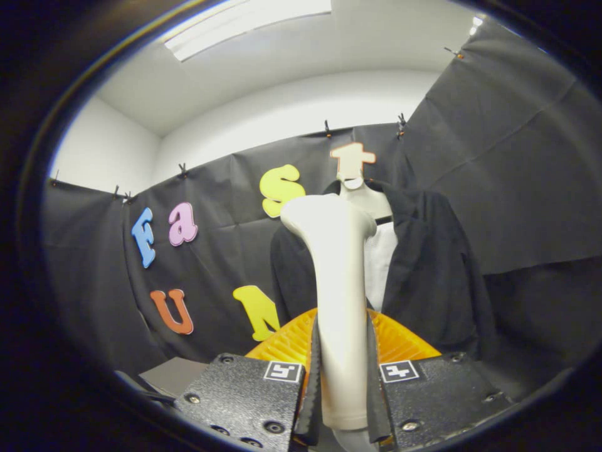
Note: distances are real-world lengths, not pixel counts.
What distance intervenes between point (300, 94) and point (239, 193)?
1.162 metres

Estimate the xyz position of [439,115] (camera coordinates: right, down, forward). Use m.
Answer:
(0.463, -0.474, 0.490)

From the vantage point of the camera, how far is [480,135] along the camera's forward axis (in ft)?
1.123

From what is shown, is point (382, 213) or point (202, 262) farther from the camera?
point (202, 262)

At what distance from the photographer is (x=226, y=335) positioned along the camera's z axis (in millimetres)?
774

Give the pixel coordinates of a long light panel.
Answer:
(241, 27)

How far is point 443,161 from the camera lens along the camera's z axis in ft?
1.848

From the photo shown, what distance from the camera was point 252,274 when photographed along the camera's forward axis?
2.664 ft

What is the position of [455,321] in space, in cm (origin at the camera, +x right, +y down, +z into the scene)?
(29.0, 22.1, 26.6)

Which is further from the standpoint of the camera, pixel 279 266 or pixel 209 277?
pixel 209 277

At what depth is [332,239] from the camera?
140 millimetres

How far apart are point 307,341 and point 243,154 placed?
1017 millimetres

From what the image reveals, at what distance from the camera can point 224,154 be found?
40.84 inches

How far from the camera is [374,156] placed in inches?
33.53

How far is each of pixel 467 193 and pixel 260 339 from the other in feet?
3.398

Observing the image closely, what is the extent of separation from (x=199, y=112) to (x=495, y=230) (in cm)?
230.7

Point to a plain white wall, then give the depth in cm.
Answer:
(290,113), 127.5 cm

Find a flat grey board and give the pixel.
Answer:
[174, 374]

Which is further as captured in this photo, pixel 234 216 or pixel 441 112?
pixel 234 216

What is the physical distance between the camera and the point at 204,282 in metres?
0.839
